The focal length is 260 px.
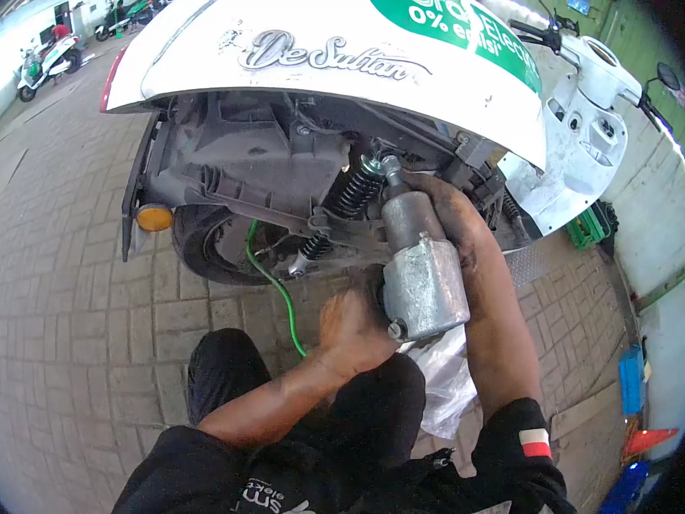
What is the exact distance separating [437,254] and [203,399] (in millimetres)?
542

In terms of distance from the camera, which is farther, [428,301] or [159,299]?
[159,299]

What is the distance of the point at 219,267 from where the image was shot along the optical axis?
0.61 m

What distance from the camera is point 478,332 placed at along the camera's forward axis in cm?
28.1

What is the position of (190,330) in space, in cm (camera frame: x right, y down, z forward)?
(-51.3, 25.3, 76.4)

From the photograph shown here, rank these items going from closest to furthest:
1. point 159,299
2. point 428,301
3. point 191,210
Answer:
point 428,301 → point 191,210 → point 159,299

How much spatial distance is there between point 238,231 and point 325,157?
29.9cm

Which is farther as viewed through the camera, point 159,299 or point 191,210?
point 159,299

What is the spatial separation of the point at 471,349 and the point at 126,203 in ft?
1.62

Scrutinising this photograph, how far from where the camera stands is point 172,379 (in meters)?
0.65

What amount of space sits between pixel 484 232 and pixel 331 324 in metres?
0.19

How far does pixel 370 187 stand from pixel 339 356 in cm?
22.8

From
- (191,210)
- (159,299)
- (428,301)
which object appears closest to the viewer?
(428,301)

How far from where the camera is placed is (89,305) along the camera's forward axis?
63.4 cm

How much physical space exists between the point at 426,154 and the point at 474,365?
28.4cm

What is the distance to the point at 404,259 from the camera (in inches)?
9.48

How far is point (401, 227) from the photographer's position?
25.4cm

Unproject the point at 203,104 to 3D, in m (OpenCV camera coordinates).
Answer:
(-0.191, -0.217, 0.287)

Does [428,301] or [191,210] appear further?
[191,210]

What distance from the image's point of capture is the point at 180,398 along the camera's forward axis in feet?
2.04

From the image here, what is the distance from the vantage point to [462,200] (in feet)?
0.81

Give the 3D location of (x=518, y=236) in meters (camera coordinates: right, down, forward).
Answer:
(0.650, -0.071, 0.806)

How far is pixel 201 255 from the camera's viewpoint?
21.26 inches
